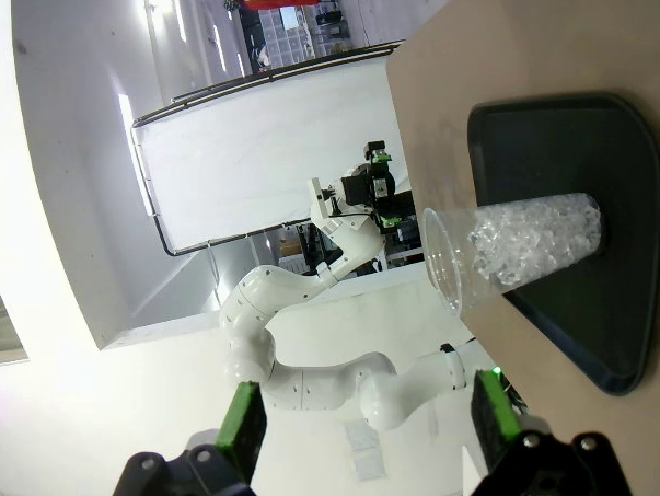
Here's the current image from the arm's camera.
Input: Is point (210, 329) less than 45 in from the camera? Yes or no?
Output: no
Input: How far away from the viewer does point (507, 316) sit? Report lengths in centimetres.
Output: approximately 55.0 cm
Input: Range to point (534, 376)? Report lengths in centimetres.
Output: approximately 48.3 cm
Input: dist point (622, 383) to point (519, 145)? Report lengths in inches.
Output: approximately 10.8 in
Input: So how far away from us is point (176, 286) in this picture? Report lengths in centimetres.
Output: approximately 353.8 cm
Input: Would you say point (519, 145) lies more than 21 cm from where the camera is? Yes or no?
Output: yes
